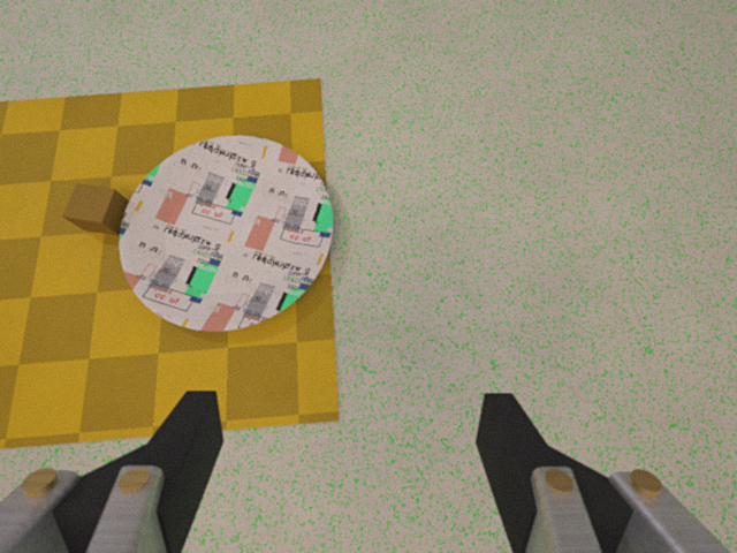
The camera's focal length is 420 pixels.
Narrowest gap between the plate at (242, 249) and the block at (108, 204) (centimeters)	0.4
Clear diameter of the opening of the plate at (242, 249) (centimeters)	14.9
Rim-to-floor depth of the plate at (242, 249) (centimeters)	0.9
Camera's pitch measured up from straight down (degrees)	18
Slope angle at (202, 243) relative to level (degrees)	0
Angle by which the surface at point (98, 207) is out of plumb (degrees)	90
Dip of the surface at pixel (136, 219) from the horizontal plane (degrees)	20
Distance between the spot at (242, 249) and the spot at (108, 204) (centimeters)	9.6
